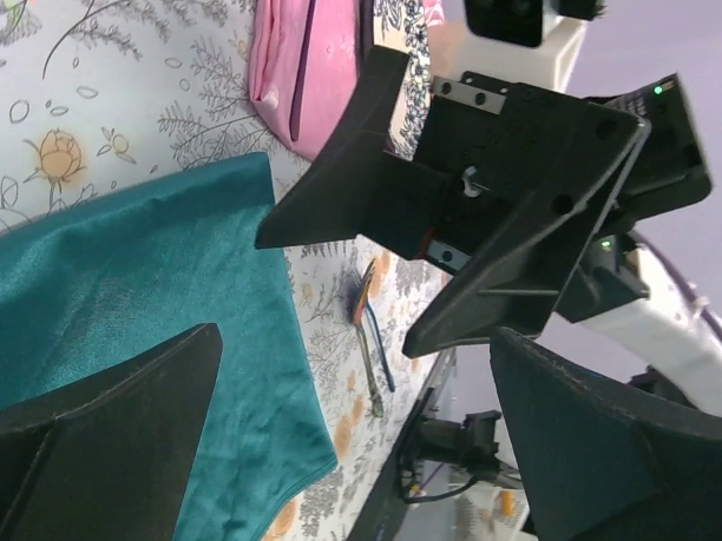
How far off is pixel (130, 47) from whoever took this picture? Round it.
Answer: Approximately 8 inches.
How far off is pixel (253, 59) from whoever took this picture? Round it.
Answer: Approximately 11 inches.
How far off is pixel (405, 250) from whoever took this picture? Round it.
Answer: Approximately 10 inches.
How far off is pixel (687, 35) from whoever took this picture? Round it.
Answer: Approximately 26 inches.
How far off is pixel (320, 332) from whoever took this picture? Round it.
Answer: Approximately 15 inches.
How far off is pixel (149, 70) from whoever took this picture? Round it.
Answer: Approximately 9 inches.
